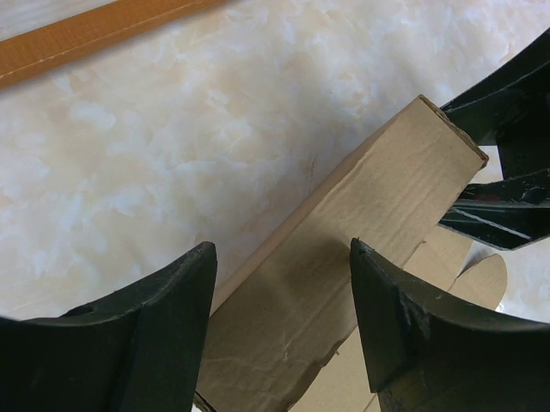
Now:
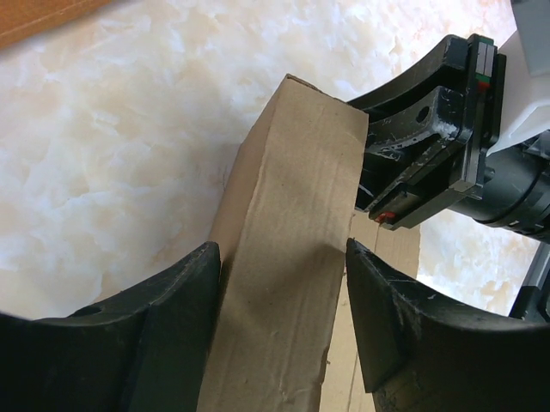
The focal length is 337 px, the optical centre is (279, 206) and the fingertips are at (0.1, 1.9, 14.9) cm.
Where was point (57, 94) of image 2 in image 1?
[183, 72]
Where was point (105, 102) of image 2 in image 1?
[220, 83]
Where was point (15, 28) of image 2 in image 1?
[162, 13]
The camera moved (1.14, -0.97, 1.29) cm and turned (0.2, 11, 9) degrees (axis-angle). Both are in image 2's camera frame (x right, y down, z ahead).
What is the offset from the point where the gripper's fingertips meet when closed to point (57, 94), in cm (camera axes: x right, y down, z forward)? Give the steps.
Match in image 1: (183, 72)
Lens distortion: small, but the parallax is too slight for a reliable depth
Depth by eye: about 20.0 cm
Right of the camera: about -13.4 cm
Down from the camera: about -6.7 cm
Offset = (right, down, depth) - fingertips = (-13.4, -6.7, 20.0) - (0.1, 1.9, 14.9) = (-13.5, -8.6, 5.1) cm
Between the fingers? no
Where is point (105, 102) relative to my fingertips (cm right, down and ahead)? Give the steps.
Match in image 1: (220, 83)
Lens distortion: small, but the parallax is too slight for a reliable depth
Depth by eye: about 21.1 cm
Right of the camera = (x - centre x) * depth / focal length = (105 - 279) * 21.1 / 337 = -10.9 cm
Down from the camera = (y - centre y) * depth / focal length = (102 - 206) * 21.1 / 337 = -6.5 cm
Offset = (right, down, depth) - fingertips = (-10.9, -6.5, 21.1) - (0.1, 1.9, 14.9) = (-11.0, -8.4, 6.2) cm
Between the fingers? no
